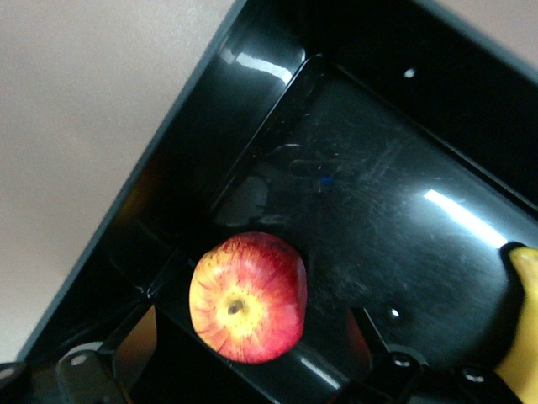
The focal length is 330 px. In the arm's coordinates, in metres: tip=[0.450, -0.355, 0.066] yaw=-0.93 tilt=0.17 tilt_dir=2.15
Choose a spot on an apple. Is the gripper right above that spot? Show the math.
Apple: pixel (247, 294)
Spot straight below the gripper: (253, 325)
Gap right in the image ≈ -0.002 m
Gap up in the image ≈ 0.015 m
Image right, in the arm's axes = (cos(yaw), sin(yaw)) = (cos(-0.93), sin(-0.93)) = (0.598, -0.802)
Image up, in the arm's axes = (-sin(yaw), cos(yaw)) = (0.802, 0.598)
Move = gap right * image right + gap up * image up = -0.002 * (0.598, -0.802) + 0.015 * (0.802, 0.598) = (0.011, 0.011) m
Goal = tip + move = (0.450, -0.355) + (0.011, 0.011) = (0.461, -0.344) m
Distance to move = sqrt(0.011^2 + 0.011^2) = 0.016 m
Lined up (within 0.02 m)? 0.016 < 0.02, so yes
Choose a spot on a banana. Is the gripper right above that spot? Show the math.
Banana: pixel (516, 369)
Spot straight below the gripper: (253, 325)
Gap right in the image ≈ 0.147 m
Gap up in the image ≈ -0.040 m
Image right, in the arm's axes = (cos(yaw), sin(yaw)) = (cos(-0.93), sin(-0.93)) = (0.598, -0.802)
Image up, in the arm's axes = (-sin(yaw), cos(yaw)) = (0.802, 0.598)
Move = gap right * image right + gap up * image up = 0.147 * (0.598, -0.802) + (-0.040) * (0.802, 0.598) = (0.056, -0.142) m
Goal = tip + move = (0.450, -0.355) + (0.056, -0.142) = (0.506, -0.497) m
Distance to move = sqrt(0.056^2 + (-0.142)^2) = 0.153 m
Lined up (within 0.02 m)? 0.153 >= 0.02, so no
